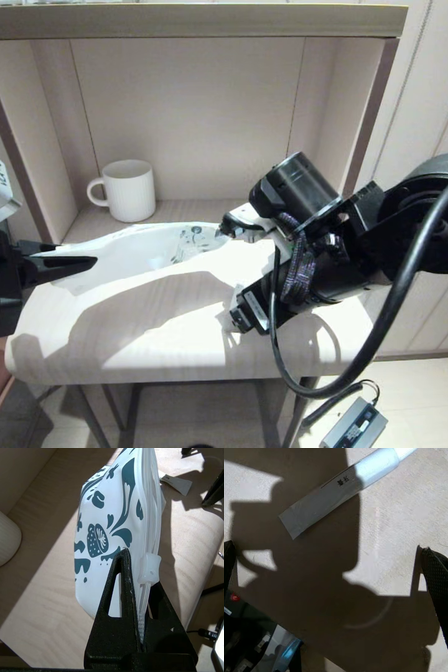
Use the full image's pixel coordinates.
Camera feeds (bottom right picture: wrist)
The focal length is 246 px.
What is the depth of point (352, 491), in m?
0.118
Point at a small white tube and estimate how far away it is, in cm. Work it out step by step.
Position in the image: (348, 483)
Edge pixels: (342, 471), (357, 492)
Size in pixels = sqrt((357 - 342)^2 + (492 - 471)^2) = 26 px
Physical size ≈ 1.2 cm
Distance from the camera = focal length * physical size / size in pixels = 246 * 1.2 / 26 = 11.4 cm
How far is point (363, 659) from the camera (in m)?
0.143
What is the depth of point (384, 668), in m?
0.144
